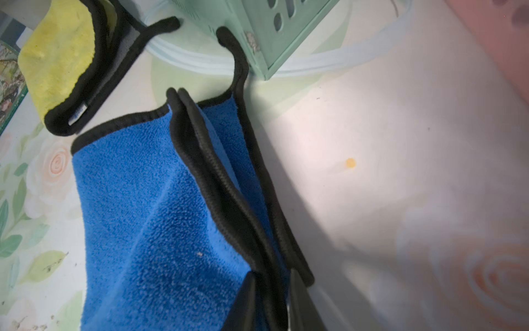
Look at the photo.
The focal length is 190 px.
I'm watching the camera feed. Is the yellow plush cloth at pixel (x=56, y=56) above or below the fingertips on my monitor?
The yellow plush cloth at pixel (x=56, y=56) appears above the fingertips in the image.
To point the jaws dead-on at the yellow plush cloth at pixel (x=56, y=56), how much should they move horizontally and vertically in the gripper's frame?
Aligning the claw with the yellow plush cloth at pixel (x=56, y=56) in the gripper's own frame takes 26.2 cm left and 10.4 cm up.
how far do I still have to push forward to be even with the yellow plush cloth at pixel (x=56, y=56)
The gripper's remaining advance to be level with the yellow plush cloth at pixel (x=56, y=56) is 19.8 cm.
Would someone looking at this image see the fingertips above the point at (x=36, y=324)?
Yes.
